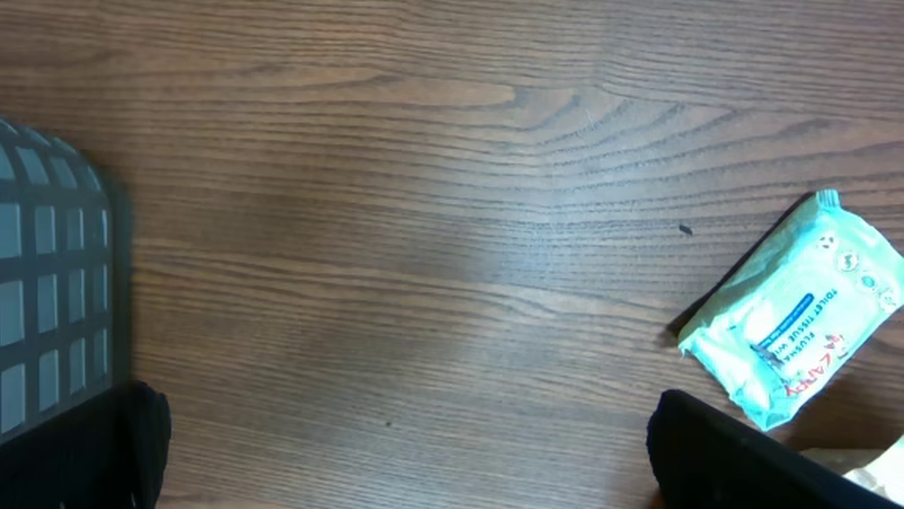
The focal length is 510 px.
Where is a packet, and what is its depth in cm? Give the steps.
Location: (790, 316)
Endpoints: (723, 386), (874, 230)
Apparent span = sqrt((874 - 723)^2 + (386 - 230)^2) = 217 px
Real span ≈ 12.0 cm
Depth = focal length * real span / apparent span = 510 * 12.0 / 217 = 28.2 cm
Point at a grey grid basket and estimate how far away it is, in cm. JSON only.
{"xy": [10, 335], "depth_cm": 21.5}
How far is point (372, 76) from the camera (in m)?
0.320
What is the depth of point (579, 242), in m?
0.313
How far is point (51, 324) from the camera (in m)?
0.242
